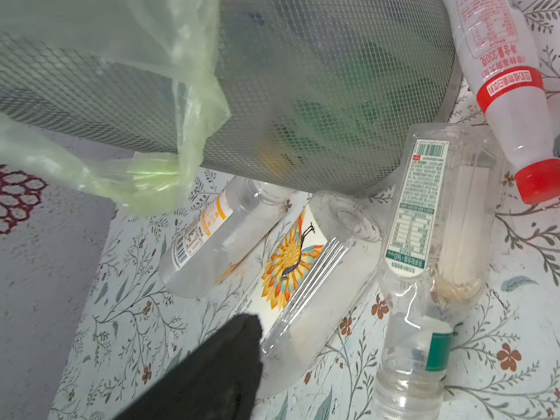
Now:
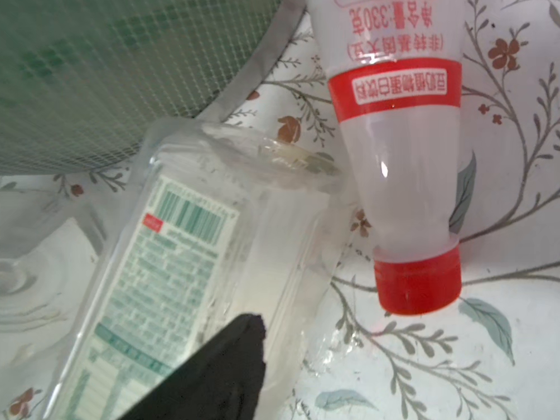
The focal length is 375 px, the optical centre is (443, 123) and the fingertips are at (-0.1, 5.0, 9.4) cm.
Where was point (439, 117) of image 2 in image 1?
[530, 91]
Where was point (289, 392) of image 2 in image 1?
[485, 284]
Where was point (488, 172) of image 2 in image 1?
out of view
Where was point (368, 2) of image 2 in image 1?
[487, 51]
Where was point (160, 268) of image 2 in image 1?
[422, 172]
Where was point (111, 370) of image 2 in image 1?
[408, 218]
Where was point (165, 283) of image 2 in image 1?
[424, 177]
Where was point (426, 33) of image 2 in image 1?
[514, 56]
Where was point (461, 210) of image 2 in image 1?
out of view
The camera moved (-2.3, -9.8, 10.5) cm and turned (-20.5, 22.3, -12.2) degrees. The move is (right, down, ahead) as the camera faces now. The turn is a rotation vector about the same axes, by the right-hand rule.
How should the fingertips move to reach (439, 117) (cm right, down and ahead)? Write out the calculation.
Match in image 1: (530, 91)
Lens distortion: small
Corrected for the turn = (530, 91) rotated by (20.5, -22.3, 12.2) degrees = (403, -48)
Parallax in y = -48 − 117 = -165 px
Pixels from centre = -48 − 123 = -171 px
Depth = (focal length × move down − pixels from centre × move ahead) ÷ parallax = (375 × (-9.8) − (-171) × 10.5) ÷ (-165) = (-3675 − (-1795.5)) ÷ (-165) = -1879.5 ÷ (-165) = 11.4 cm
Right of the camera = (x − centre x) × depth ÷ focal length = (439 − 443) × 11.4 ÷ 375 = -0.1 cm
Down from the camera = (y − centre y) × depth ÷ focal length = (117 − 123) × 11.4 ÷ 375 = -0.2 cm
Offset = (right, down, depth) − fingertips = (-0.1, -0.2, 11.4) − (-0.1, 5.0, 9.4) = (0.0, -5.2, 2.0) cm
Would closing now pinch that exact spot? no
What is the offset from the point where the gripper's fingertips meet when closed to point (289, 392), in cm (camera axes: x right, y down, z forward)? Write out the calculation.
Match in image 1: (485, 284)
Lens distortion: small
Corrected for the turn = (485, 284) rotated by (20.5, -22.3, 12.2) degrees = (318, 133)
Parallax in y = 133 − 392 = -259 px
Pixels from centre = 133 − 123 = 10 px
Depth = (focal length × move down − pixels from centre × move ahead) ÷ parallax = (375 × (-9.8) − 10 × 10.5) ÷ (-259) = (-3675 − 105) ÷ (-259) = -3780 ÷ (-259) = 14.6 cm
Right of the camera ≈ -6.0 cm
Down from the camera ≈ 9.8 cm
Offset = (right, down, depth) − fingertips = (-6.0, 9.8, 14.6) − (-0.1, 5.0, 9.4) = (-5.9, 4.8, 5.2) cm
Would closing now pinch that exact spot? no
